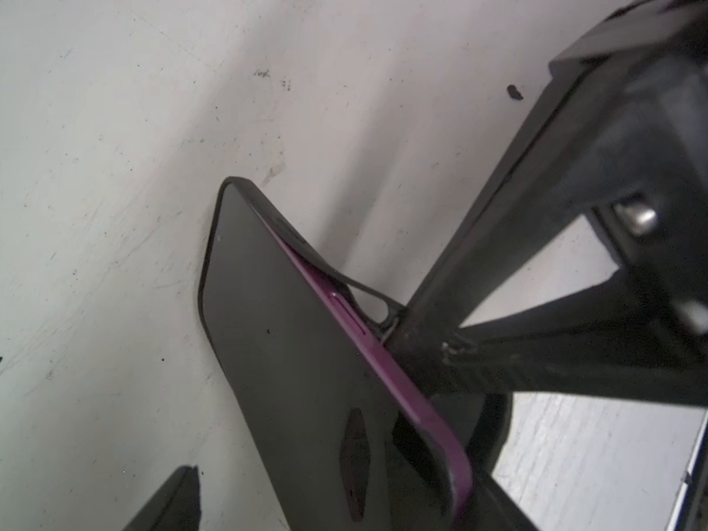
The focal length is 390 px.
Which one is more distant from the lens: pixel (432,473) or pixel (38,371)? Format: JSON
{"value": "pixel (38,371)"}

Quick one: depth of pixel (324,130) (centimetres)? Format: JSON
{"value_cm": 22.8}

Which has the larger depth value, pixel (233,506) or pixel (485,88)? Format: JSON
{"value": "pixel (485,88)"}

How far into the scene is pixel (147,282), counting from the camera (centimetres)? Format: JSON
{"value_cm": 21.4}

